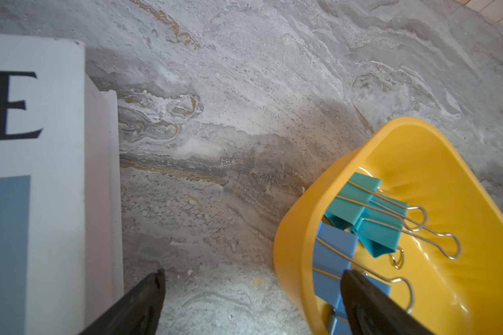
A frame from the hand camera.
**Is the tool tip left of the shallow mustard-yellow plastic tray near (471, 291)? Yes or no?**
yes

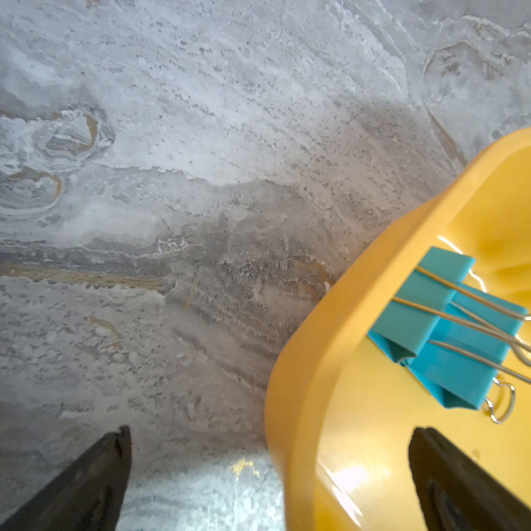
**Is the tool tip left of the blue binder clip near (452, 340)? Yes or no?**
yes

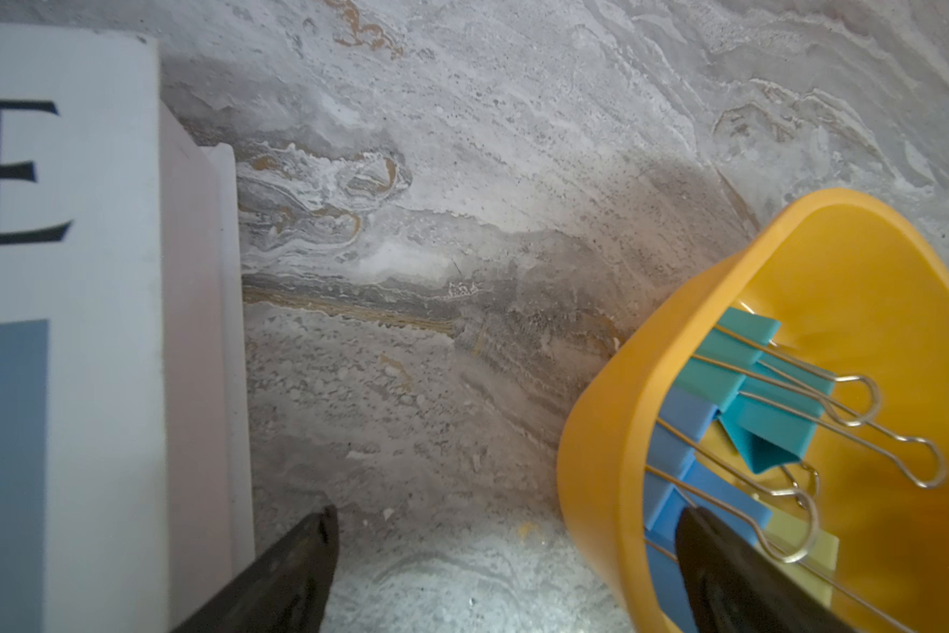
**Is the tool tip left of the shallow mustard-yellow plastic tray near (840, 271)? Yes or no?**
yes

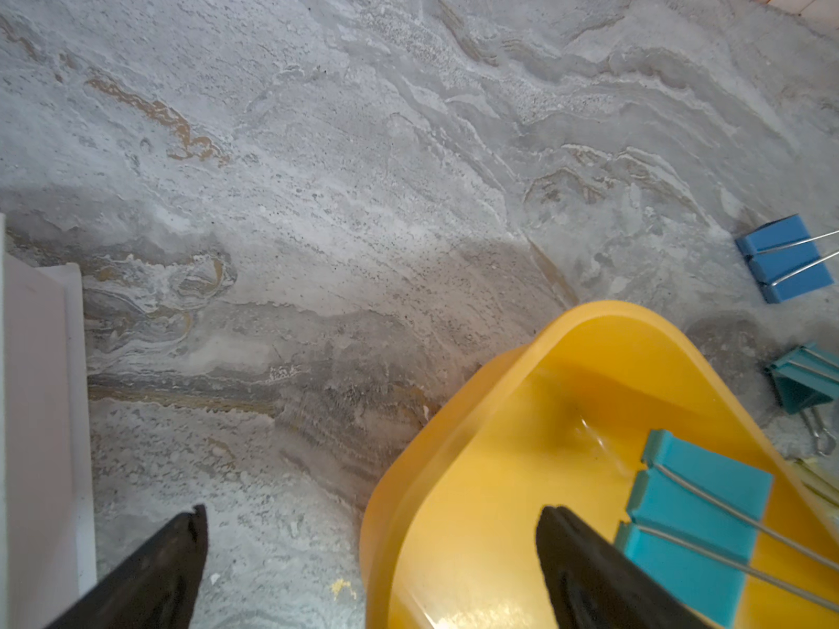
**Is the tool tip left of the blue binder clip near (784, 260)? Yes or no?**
yes

